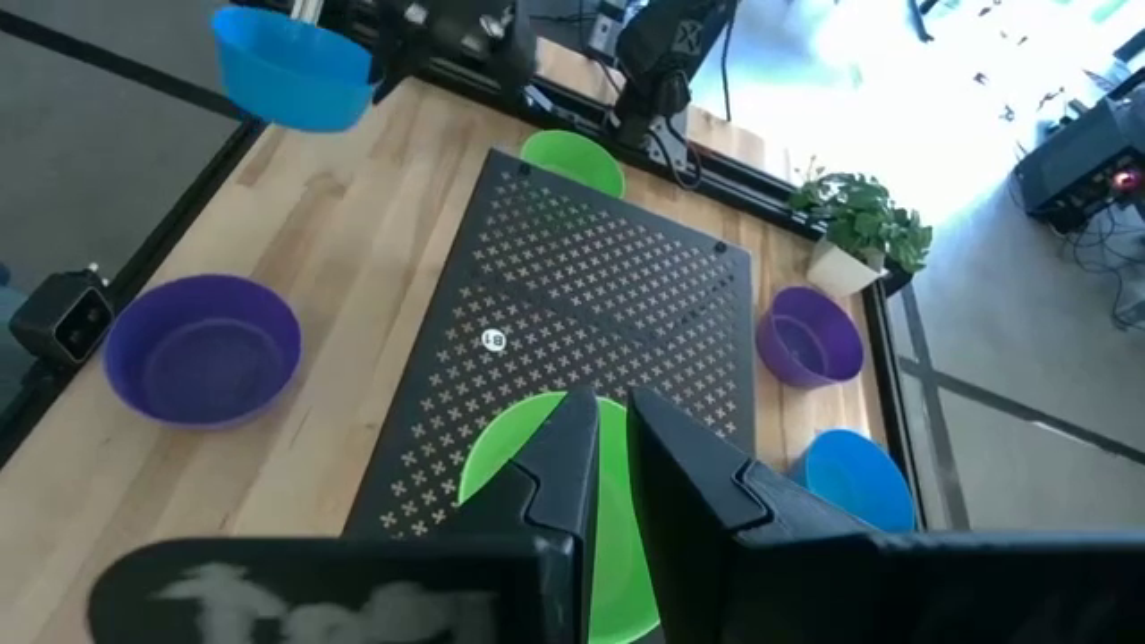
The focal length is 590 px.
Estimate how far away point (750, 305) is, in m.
0.45
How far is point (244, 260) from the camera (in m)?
0.49
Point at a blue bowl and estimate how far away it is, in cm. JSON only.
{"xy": [272, 68], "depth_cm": 37.0}
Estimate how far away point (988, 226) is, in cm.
288.1
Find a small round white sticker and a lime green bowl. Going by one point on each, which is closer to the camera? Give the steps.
Small round white sticker: pixel (494, 340), depth: about 35.6 cm
Lime green bowl: pixel (559, 151), depth: about 66.0 cm
Compare the depths: 35.6 < 66.0
Answer: small round white sticker
